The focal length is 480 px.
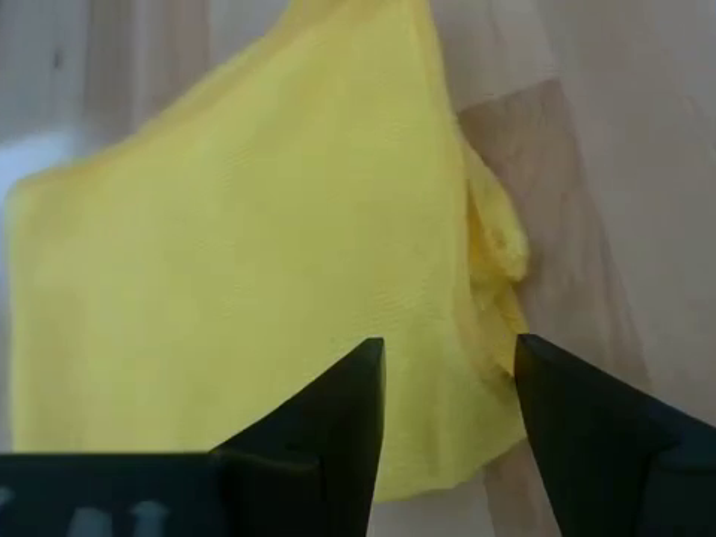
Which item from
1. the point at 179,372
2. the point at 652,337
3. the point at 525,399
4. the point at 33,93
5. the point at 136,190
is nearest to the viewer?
the point at 525,399

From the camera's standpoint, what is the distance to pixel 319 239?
149mm

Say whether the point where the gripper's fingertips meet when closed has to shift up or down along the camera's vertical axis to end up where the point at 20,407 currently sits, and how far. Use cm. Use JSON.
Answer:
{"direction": "down", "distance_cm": 3.2}

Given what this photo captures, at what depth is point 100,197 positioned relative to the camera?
0.656 feet

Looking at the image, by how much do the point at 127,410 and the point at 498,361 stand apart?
130mm

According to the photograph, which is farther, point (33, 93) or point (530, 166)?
point (33, 93)

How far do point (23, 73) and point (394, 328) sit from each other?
28.0cm

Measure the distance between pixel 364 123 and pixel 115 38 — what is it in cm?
18.0

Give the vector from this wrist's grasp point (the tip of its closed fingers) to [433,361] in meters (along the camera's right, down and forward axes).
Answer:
(-0.001, 0.004, 0.014)

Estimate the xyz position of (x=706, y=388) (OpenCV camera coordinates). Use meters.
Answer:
(0.085, 0.029, 0.109)

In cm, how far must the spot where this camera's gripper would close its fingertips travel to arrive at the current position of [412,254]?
3.4

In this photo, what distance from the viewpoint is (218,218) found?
6.65 inches

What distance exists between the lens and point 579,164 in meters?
0.135

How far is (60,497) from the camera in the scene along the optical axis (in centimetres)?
3.8

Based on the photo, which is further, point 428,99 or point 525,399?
point 428,99

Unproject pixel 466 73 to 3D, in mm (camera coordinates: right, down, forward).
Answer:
(36, -65, 160)

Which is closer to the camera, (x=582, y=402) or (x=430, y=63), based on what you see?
(x=582, y=402)

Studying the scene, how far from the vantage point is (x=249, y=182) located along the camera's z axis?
16.5 centimetres

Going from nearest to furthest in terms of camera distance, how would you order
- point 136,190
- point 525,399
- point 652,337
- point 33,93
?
1. point 525,399
2. point 652,337
3. point 136,190
4. point 33,93

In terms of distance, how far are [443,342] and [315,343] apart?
4.1 cm

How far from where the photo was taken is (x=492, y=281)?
4.98 inches

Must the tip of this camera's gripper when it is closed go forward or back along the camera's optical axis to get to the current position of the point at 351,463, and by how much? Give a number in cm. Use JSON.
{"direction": "back", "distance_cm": 3.6}

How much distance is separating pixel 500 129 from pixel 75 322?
0.558 feet

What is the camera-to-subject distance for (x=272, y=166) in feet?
0.531

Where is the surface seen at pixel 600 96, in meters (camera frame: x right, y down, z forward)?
(0.072, -0.051, 0.137)

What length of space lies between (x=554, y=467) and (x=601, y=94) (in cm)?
11.0

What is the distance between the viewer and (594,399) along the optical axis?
0.069 m
